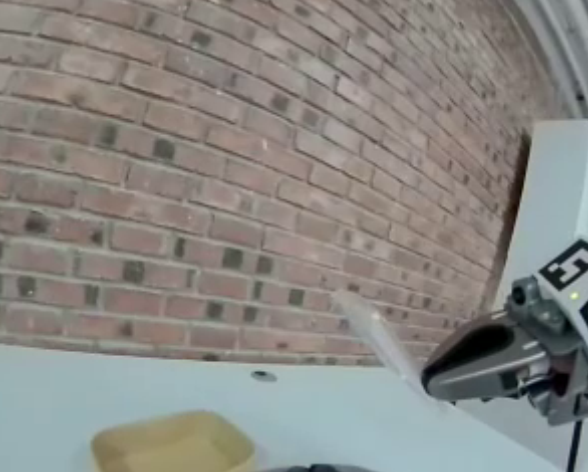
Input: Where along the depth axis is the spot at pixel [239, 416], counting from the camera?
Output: roughly 0.423 m
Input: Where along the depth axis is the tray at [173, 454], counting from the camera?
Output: roughly 0.289 m
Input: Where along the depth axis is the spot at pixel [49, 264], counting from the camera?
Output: roughly 0.482 m
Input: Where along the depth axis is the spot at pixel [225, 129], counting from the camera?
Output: roughly 0.633 m
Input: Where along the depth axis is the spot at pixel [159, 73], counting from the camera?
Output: roughly 0.563 m
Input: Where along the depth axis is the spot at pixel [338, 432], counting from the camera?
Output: roughly 0.434 m
